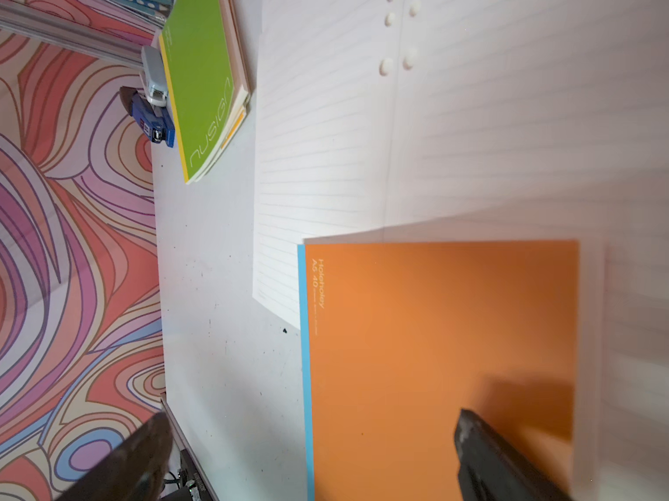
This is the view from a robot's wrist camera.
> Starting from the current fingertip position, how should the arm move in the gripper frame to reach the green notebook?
left 13.0 cm; up 14.8 cm; forward 32.2 cm
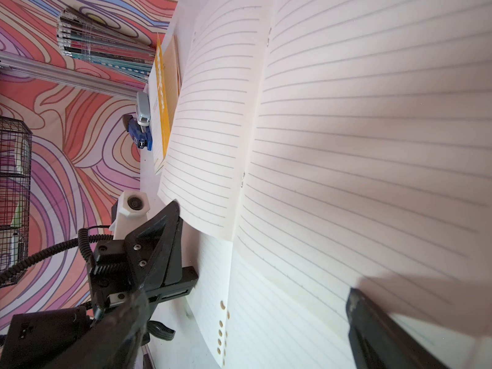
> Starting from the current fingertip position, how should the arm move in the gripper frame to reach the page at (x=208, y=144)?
left 4.1 cm; up 3.2 cm; forward 12.8 cm
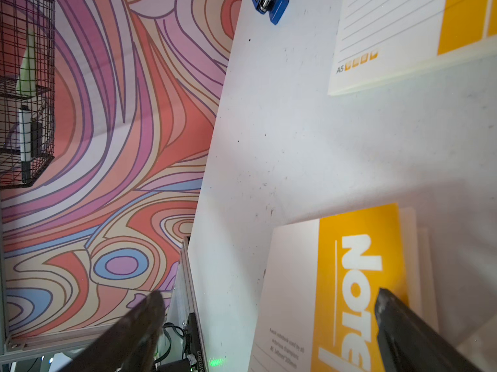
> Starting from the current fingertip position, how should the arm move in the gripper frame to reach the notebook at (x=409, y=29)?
right 8.2 cm; up 10.4 cm; forward 9.3 cm
